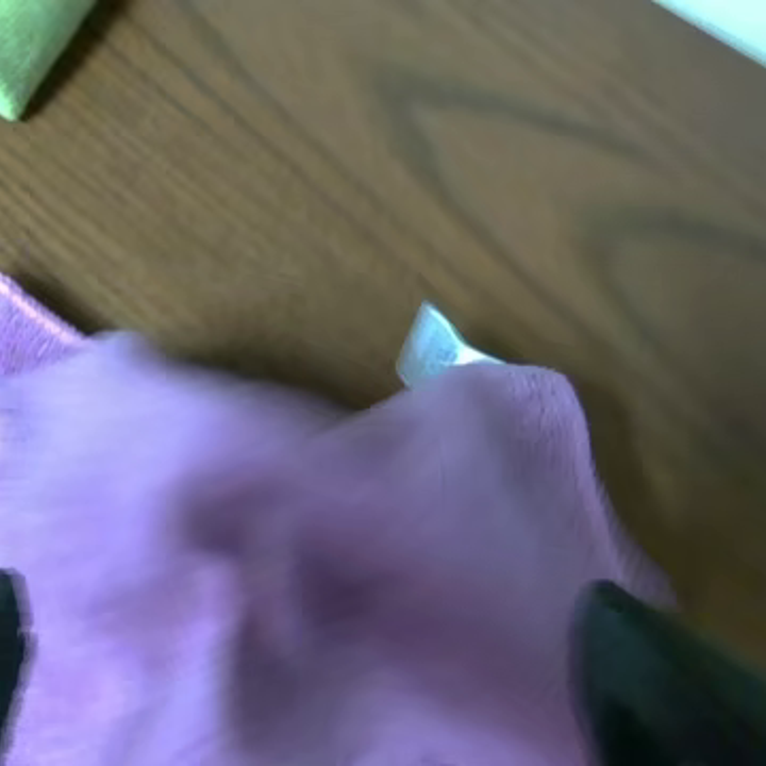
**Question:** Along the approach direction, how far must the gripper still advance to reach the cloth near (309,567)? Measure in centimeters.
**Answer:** 6.8 cm

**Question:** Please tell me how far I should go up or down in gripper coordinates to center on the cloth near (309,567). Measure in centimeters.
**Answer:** Down by 4.5 cm

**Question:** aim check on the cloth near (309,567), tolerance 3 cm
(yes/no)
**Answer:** No

